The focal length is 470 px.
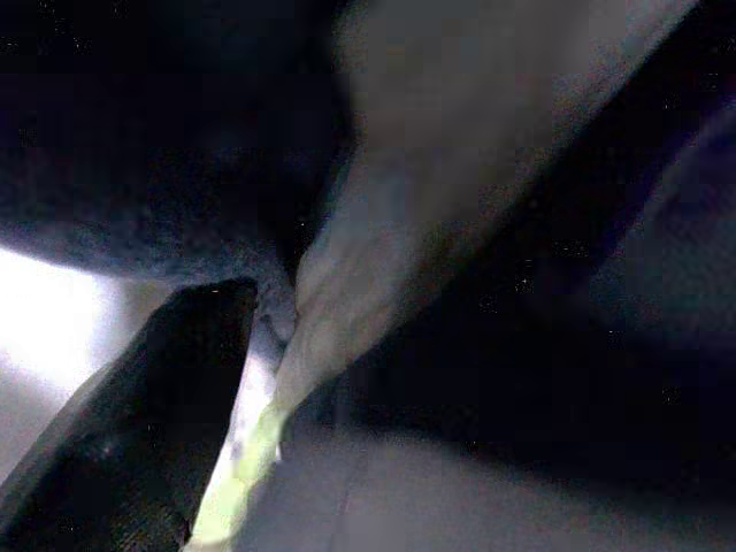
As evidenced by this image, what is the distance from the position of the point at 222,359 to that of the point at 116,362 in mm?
17

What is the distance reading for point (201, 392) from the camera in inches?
2.81

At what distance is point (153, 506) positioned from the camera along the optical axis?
6.2 centimetres

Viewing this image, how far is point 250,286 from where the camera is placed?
3.54 inches

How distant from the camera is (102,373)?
6.4 centimetres

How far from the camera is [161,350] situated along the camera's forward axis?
0.066m

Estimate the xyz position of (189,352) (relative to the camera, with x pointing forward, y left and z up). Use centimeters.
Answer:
(6.9, 2.7, -1.2)

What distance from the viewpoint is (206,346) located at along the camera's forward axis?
73 millimetres

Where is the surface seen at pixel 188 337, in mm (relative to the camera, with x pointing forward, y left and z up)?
(69, 27, -10)

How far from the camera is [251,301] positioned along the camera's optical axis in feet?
0.293

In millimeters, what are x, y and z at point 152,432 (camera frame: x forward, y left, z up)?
(60, 28, -21)

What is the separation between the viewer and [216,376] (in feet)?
0.250

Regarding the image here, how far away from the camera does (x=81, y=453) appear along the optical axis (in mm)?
55
